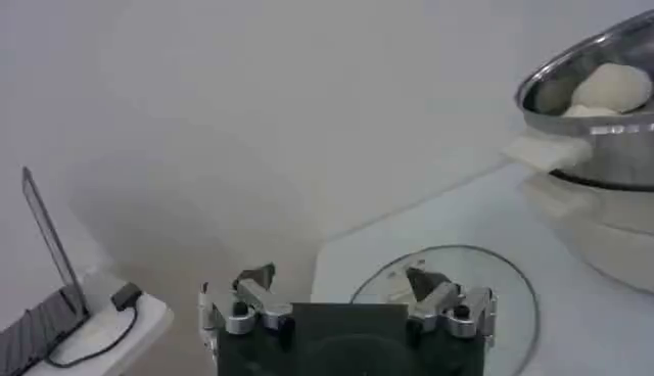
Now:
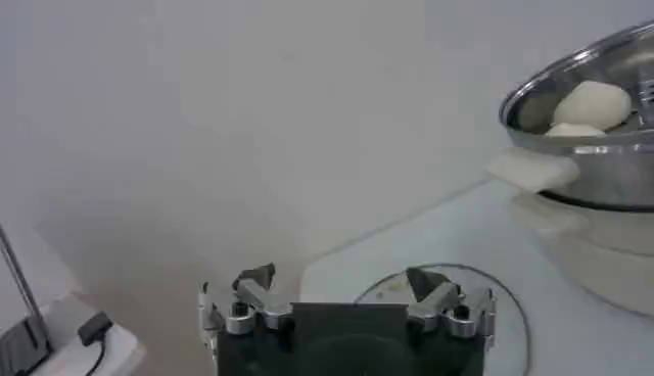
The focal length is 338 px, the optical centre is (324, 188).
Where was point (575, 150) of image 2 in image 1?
[591, 131]
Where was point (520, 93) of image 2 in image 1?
[538, 76]
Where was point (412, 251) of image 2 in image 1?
[425, 233]
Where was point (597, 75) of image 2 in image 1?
[616, 58]
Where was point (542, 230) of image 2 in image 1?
[554, 210]
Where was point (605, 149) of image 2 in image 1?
[621, 129]
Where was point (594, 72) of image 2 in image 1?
[613, 55]
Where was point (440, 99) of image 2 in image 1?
[458, 83]
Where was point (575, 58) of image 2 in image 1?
[594, 42]
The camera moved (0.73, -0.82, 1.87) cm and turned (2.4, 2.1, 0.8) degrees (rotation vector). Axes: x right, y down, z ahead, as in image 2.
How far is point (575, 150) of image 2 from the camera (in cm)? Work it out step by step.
Match in image 1: (591, 131)
Lens distortion: small
With the camera's turn undone = (591, 131) rotated by (-2.4, -2.1, -0.8) degrees = (569, 143)
Disparity in y = 143 − 150 = -7 px, too small to triangulate
Depth by eye ≈ 28.1 cm
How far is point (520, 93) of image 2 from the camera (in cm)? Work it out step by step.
Match in image 1: (538, 76)
Lens distortion: small
With the camera's turn undone = (538, 76) rotated by (-2.4, -2.1, -0.8) degrees = (517, 91)
Disparity in x = 517 − 520 = -3 px, too small to triangulate
Depth by eye ≈ 42.7 cm
